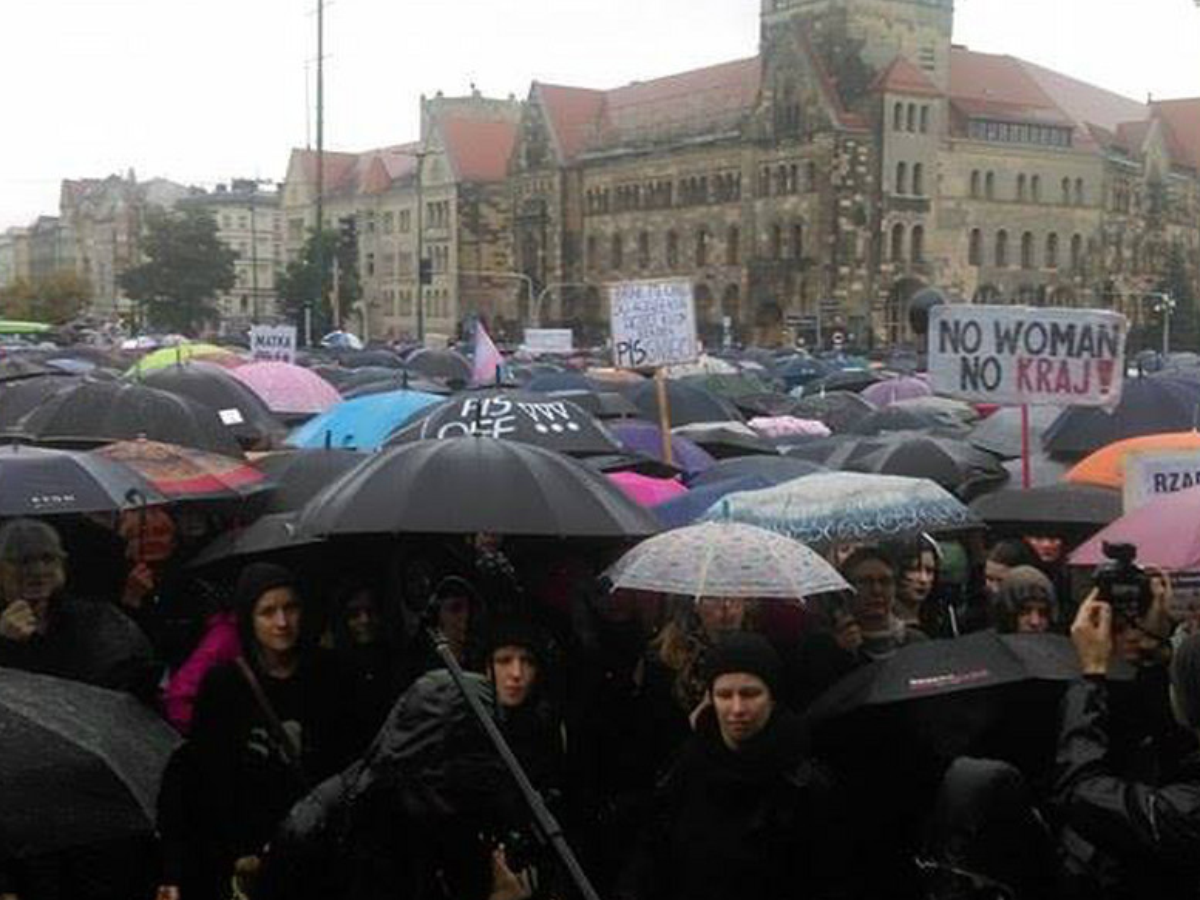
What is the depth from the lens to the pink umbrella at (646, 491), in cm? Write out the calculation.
Edges: (606, 477), (688, 490)
Real size parallel to the image plane ≈ 41.9 cm
Size in pixels = √((688 - 606)² + (490 - 477)²) = 83 px
Focal length ≈ 1710 px
Depth = focal length · real size / size in pixels = 1710 · 41.9 / 83 = 863.2 cm
